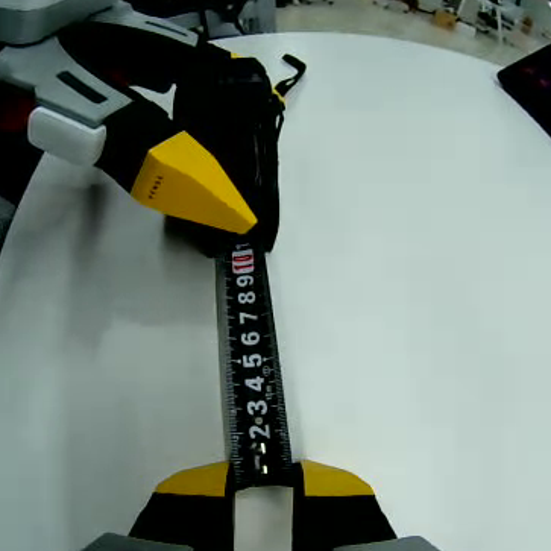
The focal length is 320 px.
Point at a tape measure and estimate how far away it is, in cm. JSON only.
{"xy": [258, 443], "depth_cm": 10.8}
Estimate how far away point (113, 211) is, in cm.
19.7
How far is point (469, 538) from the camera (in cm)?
10.1
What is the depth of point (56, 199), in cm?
21.2
